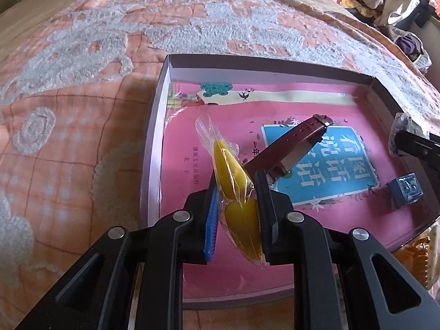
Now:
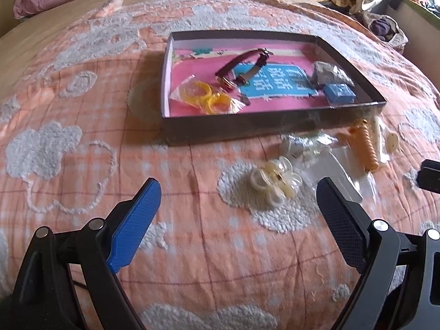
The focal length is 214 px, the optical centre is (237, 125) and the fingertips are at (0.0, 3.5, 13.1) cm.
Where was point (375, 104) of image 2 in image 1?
out of view
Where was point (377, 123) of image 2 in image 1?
[437, 236]
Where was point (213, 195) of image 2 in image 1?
out of view
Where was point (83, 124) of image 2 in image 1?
[33, 221]
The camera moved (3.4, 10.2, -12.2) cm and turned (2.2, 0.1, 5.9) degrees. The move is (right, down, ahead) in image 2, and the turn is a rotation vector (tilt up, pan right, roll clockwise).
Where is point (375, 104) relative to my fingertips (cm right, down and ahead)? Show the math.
Same point in image 1: out of view, so can't triangulate
Depth by eye ≈ 24.7 cm
Right of the camera ≈ 18.9 cm
Down from the camera ≈ -2.8 cm
Offset = (right, down, depth) - fingertips = (18.9, -2.8, 24.7) - (0.0, 3.5, 13.1) = (18.9, -6.3, 11.6) cm
Between the fingers? no
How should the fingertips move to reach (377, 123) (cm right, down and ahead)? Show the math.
Same point in image 1: (437, 236)
Lens distortion: too large to triangulate
Depth by eye ≈ 24.3 cm
Right of the camera ≈ 18.9 cm
Down from the camera ≈ -0.2 cm
Offset = (right, down, depth) - fingertips = (18.9, -0.2, 24.3) - (0.0, 3.5, 13.1) = (18.9, -3.7, 11.2) cm
Between the fingers? no
